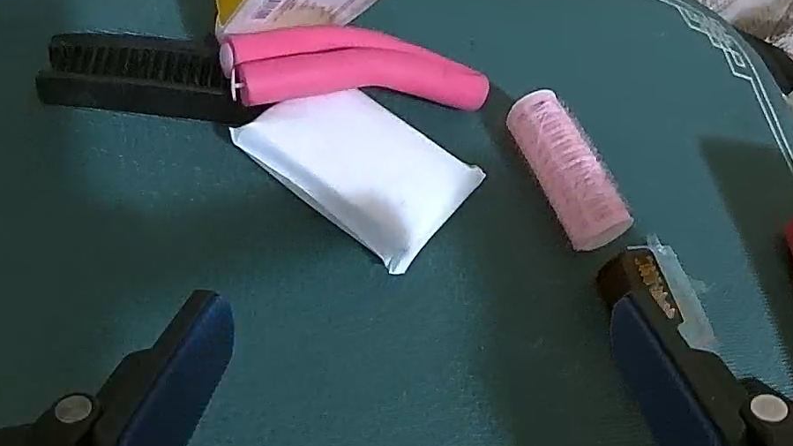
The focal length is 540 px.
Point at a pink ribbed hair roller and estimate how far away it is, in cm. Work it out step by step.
Pixel: (556, 149)
Opposite edges: (539, 184), (595, 153)
Span in the image = √((595 - 539)² + (184 - 153)²) = 64 px
Actual span ≈ 2.7 cm
Depth = focal length · actual span / span in the image = 540 · 2.7 / 64 = 22.8 cm
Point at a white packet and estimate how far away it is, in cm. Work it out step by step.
Pixel: (360, 165)
Opposite edges: (290, 100), (440, 225)
Span in the image = √((440 - 290)² + (225 - 100)²) = 195 px
Actual span ≈ 6.9 cm
Depth = focal length · actual span / span in the image = 540 · 6.9 / 195 = 19.1 cm
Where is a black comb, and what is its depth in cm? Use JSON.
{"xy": [95, 70], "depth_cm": 17.3}
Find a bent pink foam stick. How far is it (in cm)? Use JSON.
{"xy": [316, 73], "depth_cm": 19.1}
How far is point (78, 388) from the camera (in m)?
0.118
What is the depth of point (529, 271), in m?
0.201
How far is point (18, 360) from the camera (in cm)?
11.4
